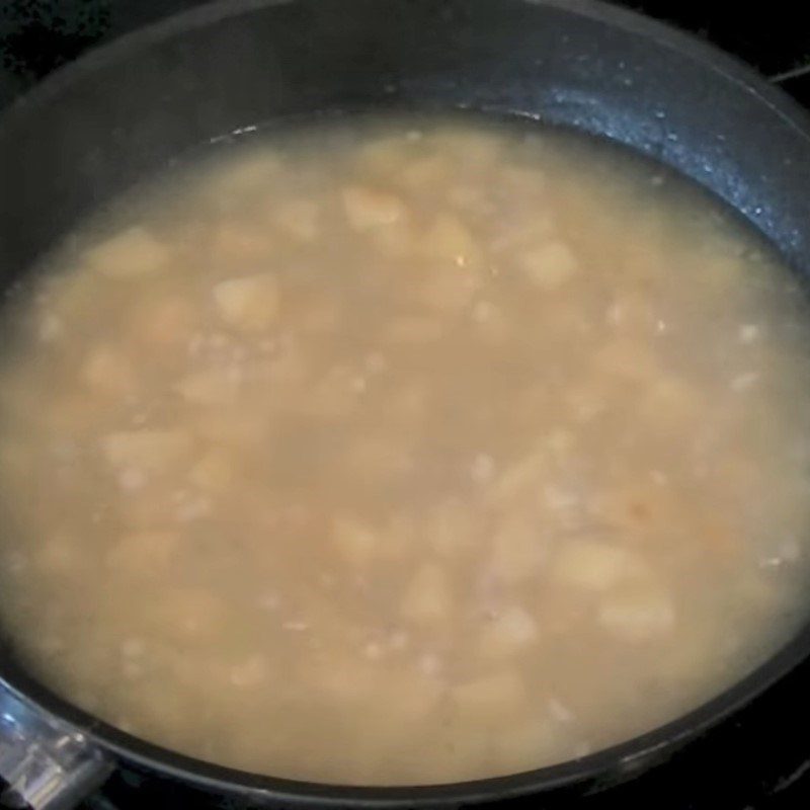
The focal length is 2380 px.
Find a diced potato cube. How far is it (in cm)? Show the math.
Position in the image: (594, 564)
Opposite edges: (552, 563), (646, 566)
Size in the image = √((646 - 552)² + (566 - 563)²) = 94 px
Real size ≈ 2.8 cm
Depth = focal length × real size / size in the image = 2380 × 2.8 / 94 = 70.9 cm
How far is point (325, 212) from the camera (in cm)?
83.1
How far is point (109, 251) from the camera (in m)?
0.82
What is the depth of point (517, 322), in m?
0.79
